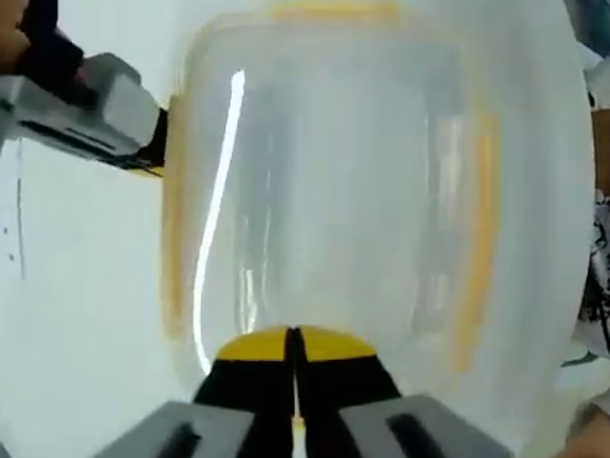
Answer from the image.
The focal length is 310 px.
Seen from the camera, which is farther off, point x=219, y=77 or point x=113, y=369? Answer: Comparing point x=113, y=369 and point x=219, y=77, the more distant object is point x=113, y=369.
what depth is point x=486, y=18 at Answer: In this image, the depth of point x=486, y=18 is roughly 16 centimetres.
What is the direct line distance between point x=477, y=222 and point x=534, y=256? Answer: Point x=534, y=256 lies at a distance from point x=477, y=222 of about 6 centimetres.
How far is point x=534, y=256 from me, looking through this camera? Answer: In camera coordinates, point x=534, y=256 has a depth of 18 centimetres.
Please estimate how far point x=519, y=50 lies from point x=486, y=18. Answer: The Euclidean distance from point x=519, y=50 to point x=486, y=18 measures 4 centimetres.
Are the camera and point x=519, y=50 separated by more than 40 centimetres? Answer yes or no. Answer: No
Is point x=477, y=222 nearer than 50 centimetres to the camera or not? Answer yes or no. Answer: Yes
